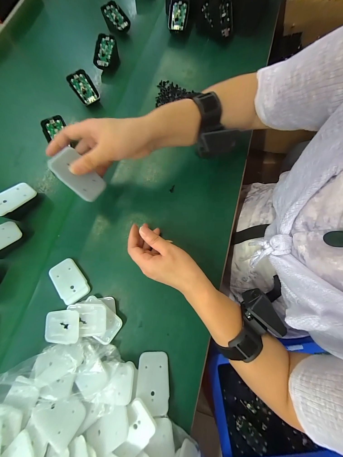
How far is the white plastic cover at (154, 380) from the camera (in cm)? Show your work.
Edge pixels: (153, 351), (153, 417)
True size ≈ 9.3 cm
Size in pixels = 417 - 351 = 66 px
Focal length ≈ 170 px
Depth = focal length · true size / size in pixels = 170 · 9.3 / 66 = 24.0 cm
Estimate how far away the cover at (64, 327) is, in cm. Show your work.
Edge pixels: (62, 310), (62, 344)
True size ≈ 5.2 cm
Size in pixels = 344 - 310 = 34 px
Depth = focal length · true size / size in pixels = 170 · 5.2 / 34 = 26.0 cm
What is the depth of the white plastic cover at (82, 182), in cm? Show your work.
Edge pixels: (56, 154), (98, 196)
True size ≈ 8.4 cm
Size in pixels = √((98 - 56)² + (196 - 154)²) = 59 px
Depth = focal length · true size / size in pixels = 170 · 8.4 / 59 = 24.2 cm
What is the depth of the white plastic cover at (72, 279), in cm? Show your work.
Edge pixels: (56, 264), (80, 299)
True size ≈ 6.9 cm
Size in pixels = √((80 - 56)² + (299 - 264)²) = 42 px
Depth = focal length · true size / size in pixels = 170 · 6.9 / 42 = 27.9 cm
